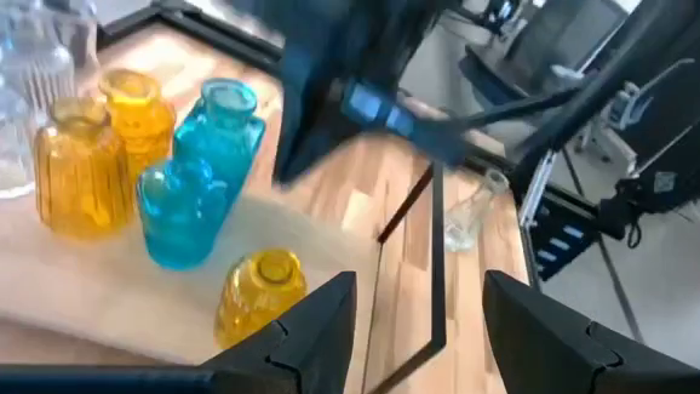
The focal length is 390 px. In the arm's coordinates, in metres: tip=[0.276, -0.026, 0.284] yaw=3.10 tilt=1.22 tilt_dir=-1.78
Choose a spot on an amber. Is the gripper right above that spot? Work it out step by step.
Amber: at (264, 286)
Spot straight below the gripper: below the image
Error right in the image ≈ -0.037 m
Error up in the image ≈ 0.103 m
Image right, in the arm's axes = (cos(yaw), sin(yaw)) = (cos(3.10), sin(3.10)) = (-0.999, 0.042)
Image up, in the arm's axes = (-sin(yaw), cos(yaw)) = (-0.042, -0.999)
Move = error right × image right + error up × image up = -0.037 × (-0.999, 0.042) + 0.103 × (-0.042, -0.999) = (0.033, -0.104) m
Target = tip + move = (0.276, -0.026) + (0.033, -0.104) = (0.309, -0.130) m
Length of the move = √(0.033² + (-0.104)²) = 0.109 m
Lined up (within 0.02 m)? 0.109 ≥ 0.02, so no
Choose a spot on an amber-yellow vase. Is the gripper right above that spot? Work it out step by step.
Amber-yellow vase: at (81, 177)
Spot straight below the gripper: below the image
Error right in the image ≈ -0.188 m
Error up in the image ≈ 0.168 m
Image right, in the arm's axes = (cos(yaw), sin(yaw)) = (cos(3.10), sin(3.10)) = (-0.999, 0.042)
Image up, in the arm's axes = (-sin(yaw), cos(yaw)) = (-0.042, -0.999)
Move = error right × image right + error up × image up = -0.188 × (-0.999, 0.042) + 0.168 × (-0.042, -0.999) = (0.181, -0.176) m
Target = tip + move = (0.276, -0.026) + (0.181, -0.176) = (0.457, -0.202) m
Length of the move = √(0.181² + (-0.176)²) = 0.252 m
Lined up (within 0.02 m)? 0.252 ≥ 0.02, so no
